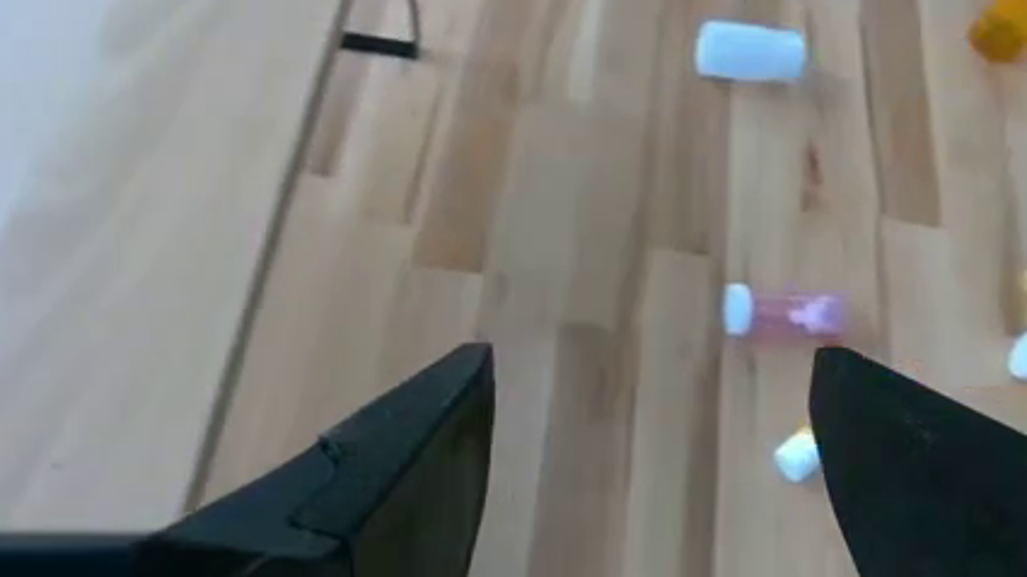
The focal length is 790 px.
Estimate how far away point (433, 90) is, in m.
0.47
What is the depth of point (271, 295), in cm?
40.1
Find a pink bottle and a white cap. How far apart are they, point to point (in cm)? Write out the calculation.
Pink bottle: pixel (767, 315), depth ≈ 42.6 cm
White cap: pixel (745, 51), depth ≈ 48.0 cm
Gap in the image plane ≈ 15.7 cm
Depth gap = 48.0 − 42.6 = 5.4 cm
Distance = √(gap in the image plane² + depth gap²) = √(15.7² + 5.4²) = 16.6 cm
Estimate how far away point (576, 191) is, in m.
0.45
